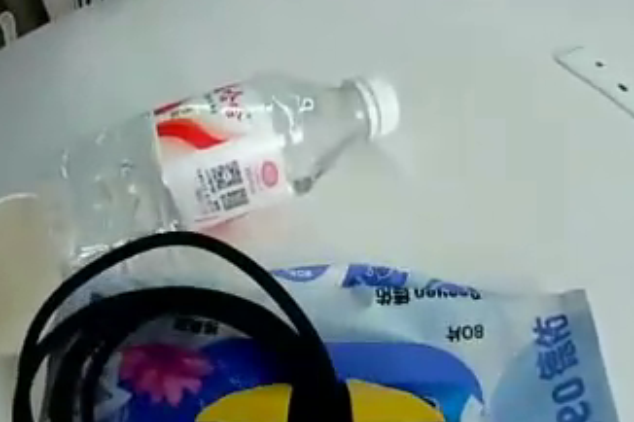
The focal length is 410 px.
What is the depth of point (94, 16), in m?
0.424
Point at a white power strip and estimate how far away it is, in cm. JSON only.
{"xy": [596, 70], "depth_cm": 27.3}
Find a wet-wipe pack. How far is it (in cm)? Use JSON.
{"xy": [506, 362], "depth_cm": 13.2}
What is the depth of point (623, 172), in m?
0.198
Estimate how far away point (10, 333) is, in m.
0.135
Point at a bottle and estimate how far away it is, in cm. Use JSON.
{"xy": [230, 152], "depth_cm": 16.1}
